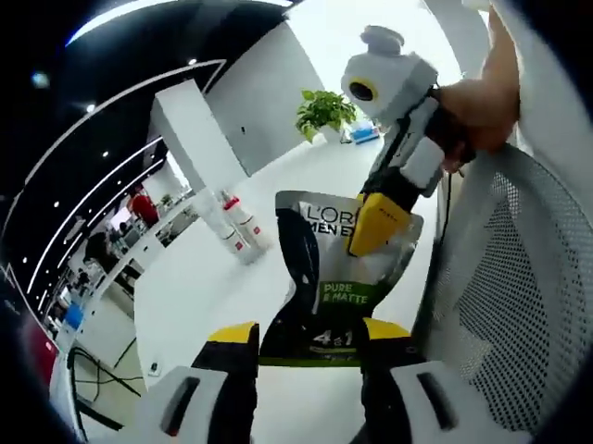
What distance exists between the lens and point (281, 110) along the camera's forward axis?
249.8cm

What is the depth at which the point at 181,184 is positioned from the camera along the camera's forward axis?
196.73 inches

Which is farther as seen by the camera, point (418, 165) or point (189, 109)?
point (189, 109)

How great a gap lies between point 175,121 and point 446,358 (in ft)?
10.301

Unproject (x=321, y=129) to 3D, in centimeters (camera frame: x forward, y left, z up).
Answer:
(104.8, -9.9, 62.3)

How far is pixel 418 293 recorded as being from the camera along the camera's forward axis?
205 mm

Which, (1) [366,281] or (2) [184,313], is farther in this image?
(2) [184,313]

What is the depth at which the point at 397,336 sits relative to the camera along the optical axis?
8.1 cm

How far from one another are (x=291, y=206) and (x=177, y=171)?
21.014ft

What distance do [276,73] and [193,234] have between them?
2636mm

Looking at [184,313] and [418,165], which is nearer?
[418,165]

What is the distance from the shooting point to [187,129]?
2098 millimetres

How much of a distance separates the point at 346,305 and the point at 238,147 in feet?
12.782

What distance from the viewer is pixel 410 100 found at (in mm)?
105

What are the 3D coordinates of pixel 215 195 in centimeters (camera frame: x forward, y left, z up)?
(38.4, 19.3, 8.3)

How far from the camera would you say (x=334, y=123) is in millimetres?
952

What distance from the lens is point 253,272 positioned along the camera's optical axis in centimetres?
38.5

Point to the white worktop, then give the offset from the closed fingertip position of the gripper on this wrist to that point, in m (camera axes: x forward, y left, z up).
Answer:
(205, 297), offset (0.259, 0.222, -0.091)
